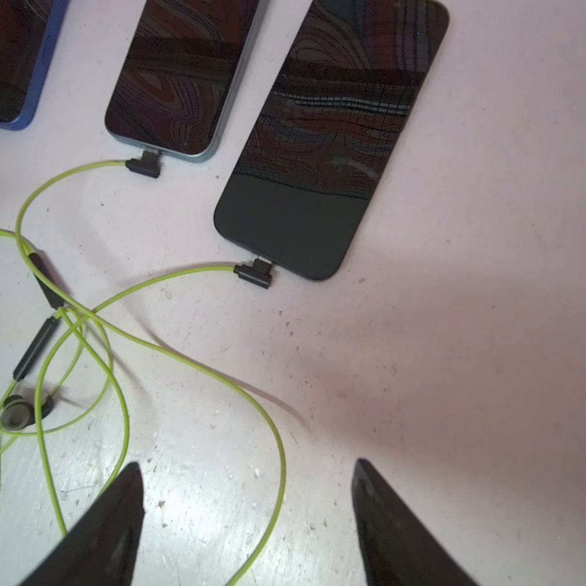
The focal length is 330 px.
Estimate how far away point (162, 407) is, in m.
0.17
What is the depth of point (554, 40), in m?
0.17
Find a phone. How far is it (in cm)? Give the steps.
Position in the image: (306, 174)
Endpoints: (268, 93), (392, 149)
Apparent span = √((392 − 268)² + (149 − 93)²) = 136 px
Physical span ≈ 7.2 cm
Distance = focal length × physical span / apparent span = 330 × 7.2 / 136 = 17.5 cm
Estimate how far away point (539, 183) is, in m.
0.16
